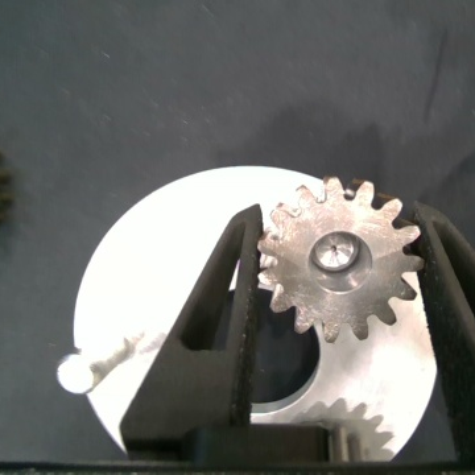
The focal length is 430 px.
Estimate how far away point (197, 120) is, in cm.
15.5
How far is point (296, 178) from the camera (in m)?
0.146
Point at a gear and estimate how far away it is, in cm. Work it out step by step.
Pixel: (334, 244)
Opposite edges: (330, 178), (348, 324)
Size in pixels = √((348 − 330)² + (324 − 178)²) = 147 px
True size ≈ 3.7 cm
Depth = focal length × true size / size in pixels = 430 × 3.7 / 147 = 10.8 cm
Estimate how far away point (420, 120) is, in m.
0.150
